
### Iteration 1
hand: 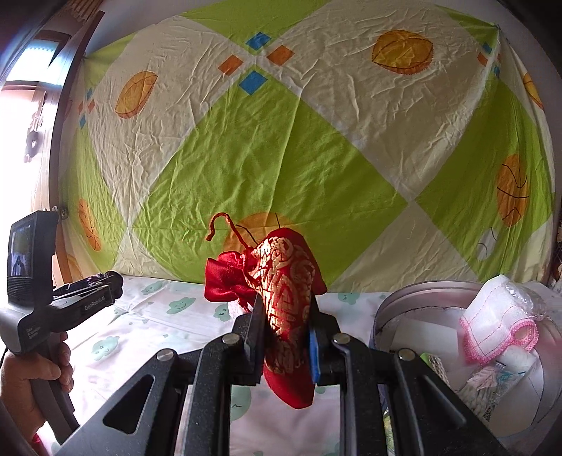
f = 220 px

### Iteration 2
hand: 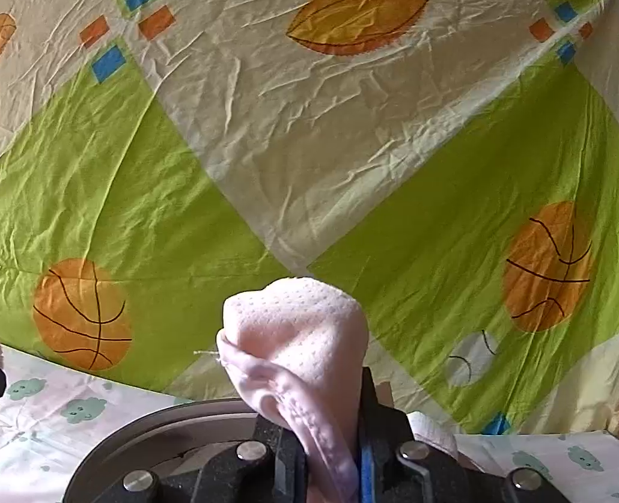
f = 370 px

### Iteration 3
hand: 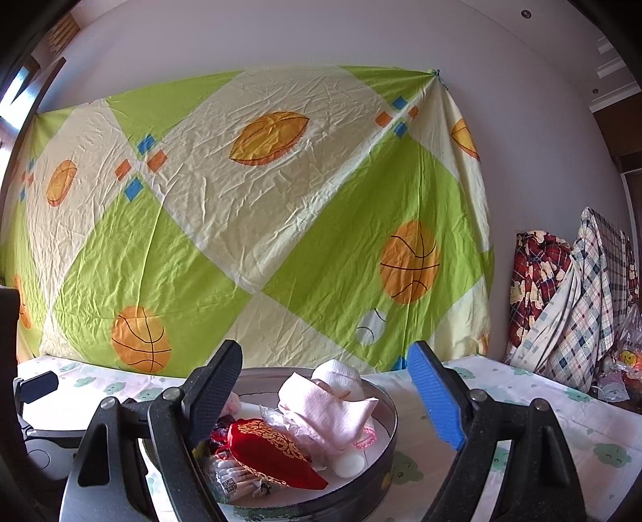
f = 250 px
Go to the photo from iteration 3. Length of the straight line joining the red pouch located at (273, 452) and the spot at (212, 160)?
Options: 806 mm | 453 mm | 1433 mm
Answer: 453 mm
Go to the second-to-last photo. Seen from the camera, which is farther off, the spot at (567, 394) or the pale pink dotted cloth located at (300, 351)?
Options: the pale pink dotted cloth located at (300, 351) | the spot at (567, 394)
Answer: the spot at (567, 394)
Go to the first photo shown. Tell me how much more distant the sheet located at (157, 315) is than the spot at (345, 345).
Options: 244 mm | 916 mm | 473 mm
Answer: 244 mm
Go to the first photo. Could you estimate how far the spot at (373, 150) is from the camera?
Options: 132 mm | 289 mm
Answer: 289 mm
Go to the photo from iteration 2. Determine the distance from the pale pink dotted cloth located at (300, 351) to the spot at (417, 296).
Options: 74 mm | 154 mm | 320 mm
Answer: 320 mm
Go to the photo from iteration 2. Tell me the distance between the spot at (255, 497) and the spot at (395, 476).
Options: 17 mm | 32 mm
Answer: 32 mm
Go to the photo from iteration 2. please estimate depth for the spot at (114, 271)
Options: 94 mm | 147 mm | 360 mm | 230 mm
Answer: 360 mm
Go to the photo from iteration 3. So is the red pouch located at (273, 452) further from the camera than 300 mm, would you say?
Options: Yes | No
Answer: No
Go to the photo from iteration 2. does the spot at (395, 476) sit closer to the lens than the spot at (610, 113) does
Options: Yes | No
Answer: Yes
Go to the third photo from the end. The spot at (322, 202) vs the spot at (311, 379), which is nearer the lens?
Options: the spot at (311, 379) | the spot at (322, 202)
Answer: the spot at (311, 379)
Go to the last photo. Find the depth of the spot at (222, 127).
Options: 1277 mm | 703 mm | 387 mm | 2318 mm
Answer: 387 mm
